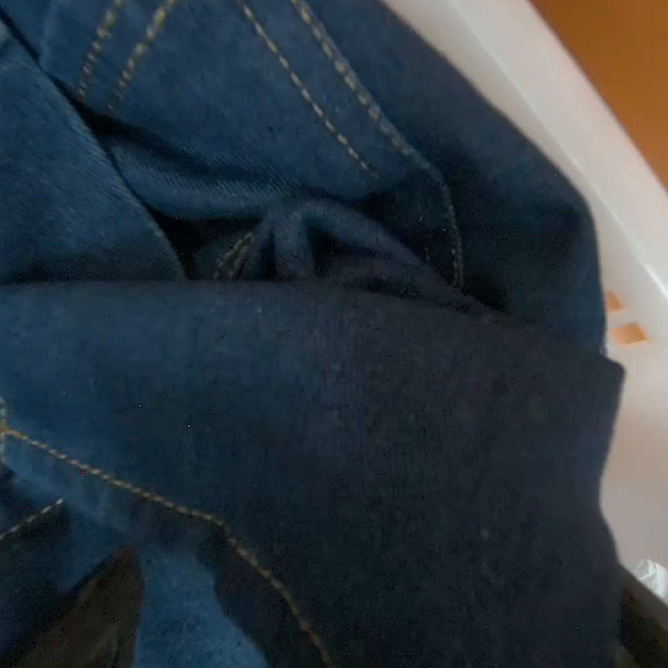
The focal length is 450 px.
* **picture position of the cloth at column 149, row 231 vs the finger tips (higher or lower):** higher
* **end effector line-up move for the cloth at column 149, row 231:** 5.0 centimeters to the left and 5.5 centimeters up
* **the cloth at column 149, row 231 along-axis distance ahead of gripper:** 4.7 centimeters
